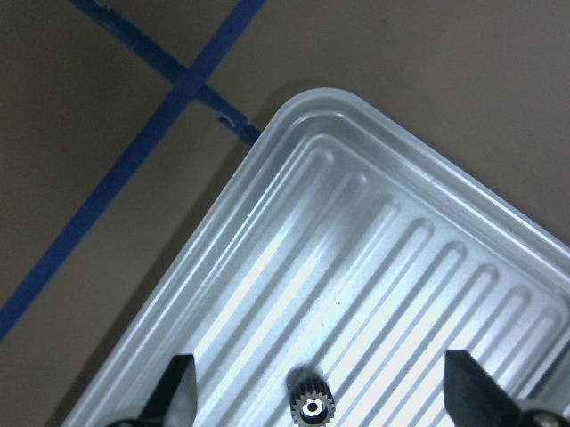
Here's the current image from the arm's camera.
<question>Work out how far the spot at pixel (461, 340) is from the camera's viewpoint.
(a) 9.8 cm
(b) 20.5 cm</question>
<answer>b</answer>
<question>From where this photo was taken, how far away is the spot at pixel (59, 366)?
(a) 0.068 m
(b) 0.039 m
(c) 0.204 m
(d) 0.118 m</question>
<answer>c</answer>
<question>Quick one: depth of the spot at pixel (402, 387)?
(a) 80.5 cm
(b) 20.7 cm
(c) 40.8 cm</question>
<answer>b</answer>
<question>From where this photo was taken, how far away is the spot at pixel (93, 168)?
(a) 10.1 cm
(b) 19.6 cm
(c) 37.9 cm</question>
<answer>b</answer>
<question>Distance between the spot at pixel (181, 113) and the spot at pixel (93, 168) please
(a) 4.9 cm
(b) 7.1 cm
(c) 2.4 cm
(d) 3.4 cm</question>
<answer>a</answer>
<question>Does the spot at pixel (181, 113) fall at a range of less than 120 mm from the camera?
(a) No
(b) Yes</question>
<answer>a</answer>
